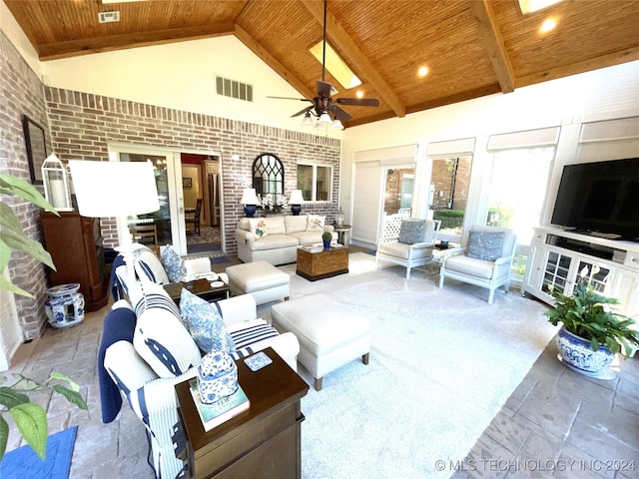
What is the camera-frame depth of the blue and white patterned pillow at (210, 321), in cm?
139.8
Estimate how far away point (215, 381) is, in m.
0.995
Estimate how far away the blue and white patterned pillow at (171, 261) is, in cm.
263.9
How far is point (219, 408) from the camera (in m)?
1.006
